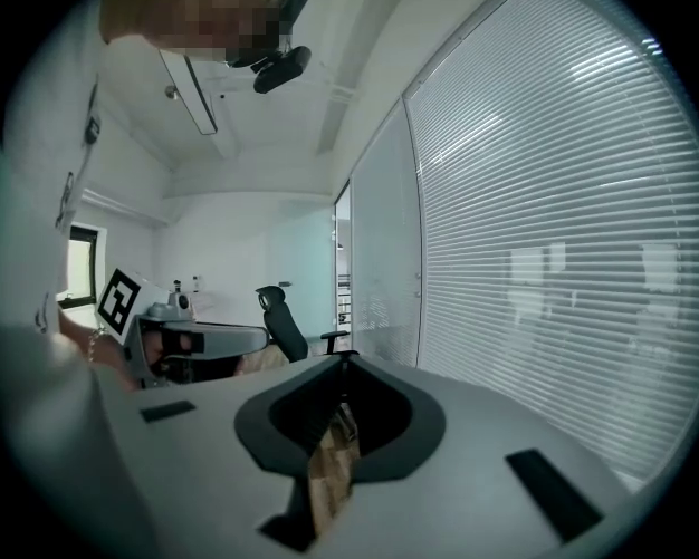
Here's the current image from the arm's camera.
[request] How far from the camera would you say the surface at (306, 246) is (m)? Leave out the unit.
[reply] 2.6
[request] I need to know which of the surface at (478, 155) and the surface at (326, 133) is farther from the camera.
[reply] surface at (326, 133)
[request] The surface at (252, 166) is how far from the camera (m)? Leave out the unit.
[reply] 2.3
